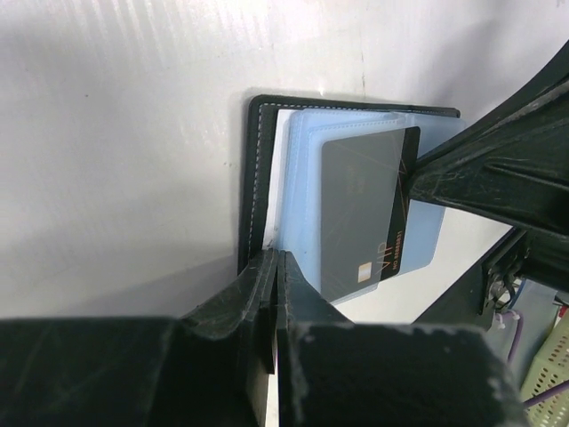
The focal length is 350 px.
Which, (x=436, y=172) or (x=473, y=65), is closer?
(x=436, y=172)

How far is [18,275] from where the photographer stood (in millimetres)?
98

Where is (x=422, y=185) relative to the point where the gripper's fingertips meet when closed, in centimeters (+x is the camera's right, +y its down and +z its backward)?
(7.1, -3.2, -2.2)

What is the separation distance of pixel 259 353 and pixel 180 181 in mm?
88

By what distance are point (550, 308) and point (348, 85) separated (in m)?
0.70

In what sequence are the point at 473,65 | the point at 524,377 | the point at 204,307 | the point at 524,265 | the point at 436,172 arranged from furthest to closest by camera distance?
1. the point at 524,377
2. the point at 524,265
3. the point at 473,65
4. the point at 436,172
5. the point at 204,307

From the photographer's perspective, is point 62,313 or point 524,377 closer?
point 62,313

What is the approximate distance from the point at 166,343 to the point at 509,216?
17.9cm

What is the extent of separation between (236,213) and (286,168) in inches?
1.08

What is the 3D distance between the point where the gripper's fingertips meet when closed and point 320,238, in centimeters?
2.4

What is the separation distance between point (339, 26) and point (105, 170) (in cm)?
10.8

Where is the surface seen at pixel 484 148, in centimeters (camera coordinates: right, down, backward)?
(8.9, -3.1, -15.6)

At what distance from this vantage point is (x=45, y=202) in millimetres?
97

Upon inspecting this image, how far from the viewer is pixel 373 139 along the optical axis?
163 millimetres

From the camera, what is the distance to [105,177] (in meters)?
0.10

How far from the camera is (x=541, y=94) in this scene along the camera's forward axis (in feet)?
0.49

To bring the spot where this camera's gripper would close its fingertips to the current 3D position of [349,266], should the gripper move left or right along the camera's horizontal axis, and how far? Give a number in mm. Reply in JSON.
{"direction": "right", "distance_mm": 36}

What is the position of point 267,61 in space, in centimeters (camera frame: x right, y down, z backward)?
(-0.8, -5.7, -12.7)

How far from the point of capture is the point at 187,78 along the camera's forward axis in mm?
112

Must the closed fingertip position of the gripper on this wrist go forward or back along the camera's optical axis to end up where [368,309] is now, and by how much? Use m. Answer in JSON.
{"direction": "forward", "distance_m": 0.079}

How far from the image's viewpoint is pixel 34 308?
0.10 m

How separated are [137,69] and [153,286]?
73 millimetres

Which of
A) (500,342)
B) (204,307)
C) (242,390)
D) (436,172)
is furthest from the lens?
(500,342)

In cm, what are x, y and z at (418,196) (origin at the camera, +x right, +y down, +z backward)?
(6.5, -1.0, -17.5)

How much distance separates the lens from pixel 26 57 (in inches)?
3.38

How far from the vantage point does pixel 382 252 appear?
0.626 feet
